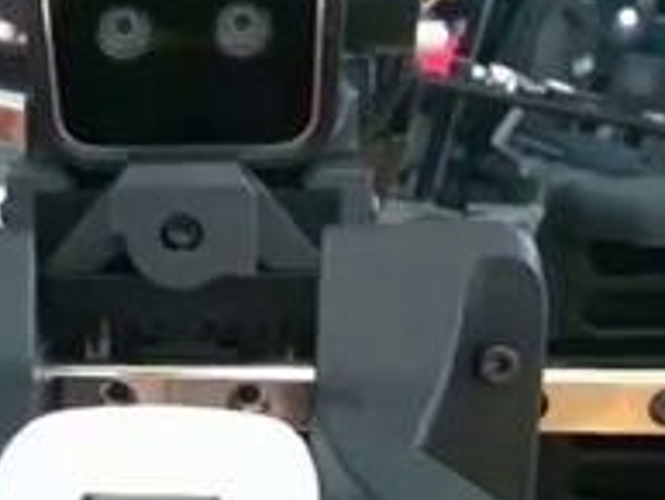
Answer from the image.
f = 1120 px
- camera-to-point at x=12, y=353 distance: 0.14 m
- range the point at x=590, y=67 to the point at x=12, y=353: 4.30 m
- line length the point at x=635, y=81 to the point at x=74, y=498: 4.40 m
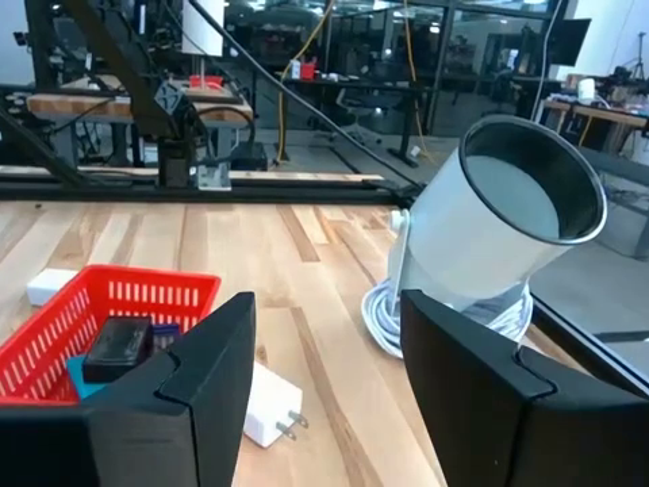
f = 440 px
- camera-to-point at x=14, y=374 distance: 0.26 m
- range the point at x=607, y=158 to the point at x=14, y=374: 3.69 m
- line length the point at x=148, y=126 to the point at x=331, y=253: 0.31 m
